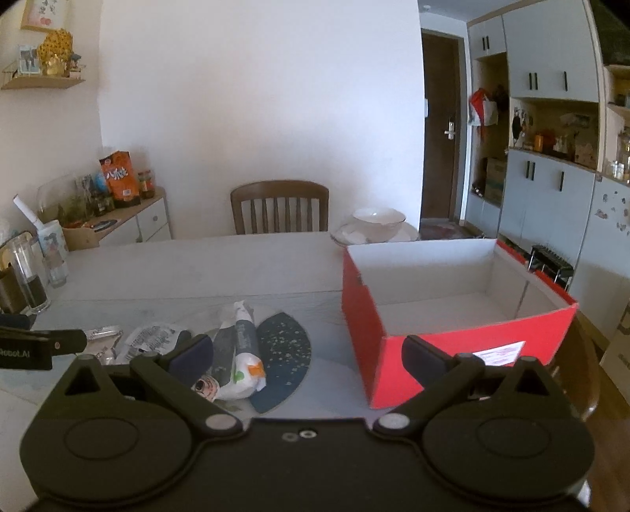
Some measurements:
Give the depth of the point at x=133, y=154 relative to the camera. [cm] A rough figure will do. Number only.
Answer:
121
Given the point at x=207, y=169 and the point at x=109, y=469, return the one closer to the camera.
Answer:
point at x=109, y=469
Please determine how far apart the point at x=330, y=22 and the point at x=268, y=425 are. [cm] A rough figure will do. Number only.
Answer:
148
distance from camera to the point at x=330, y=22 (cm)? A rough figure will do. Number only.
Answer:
98
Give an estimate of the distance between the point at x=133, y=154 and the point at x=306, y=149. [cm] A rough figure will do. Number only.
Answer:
88
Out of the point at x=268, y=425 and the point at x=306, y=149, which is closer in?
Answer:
point at x=268, y=425
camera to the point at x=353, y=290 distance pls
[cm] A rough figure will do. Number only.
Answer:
37
